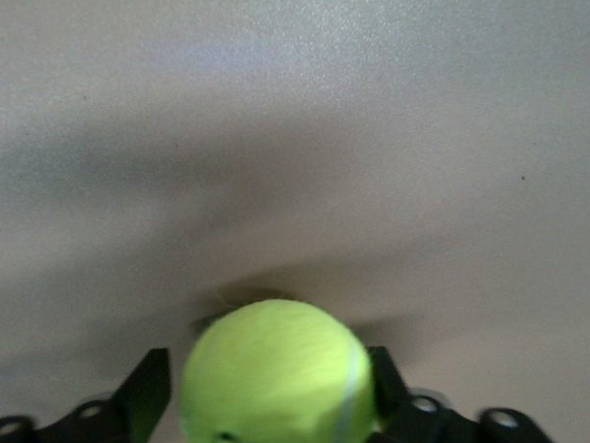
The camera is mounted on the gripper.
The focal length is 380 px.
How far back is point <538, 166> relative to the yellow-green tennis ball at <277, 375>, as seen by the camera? Approx. 3.1 centimetres.
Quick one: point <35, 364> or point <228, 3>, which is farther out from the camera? Point <35, 364>.
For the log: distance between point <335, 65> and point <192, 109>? Approx. 5.1 centimetres.
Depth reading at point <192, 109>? Approx. 12.9 centimetres.
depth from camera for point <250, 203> Approx. 14.2 centimetres.
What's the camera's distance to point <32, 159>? Approx. 13.1 centimetres.
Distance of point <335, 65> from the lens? Approx. 12.8 centimetres.
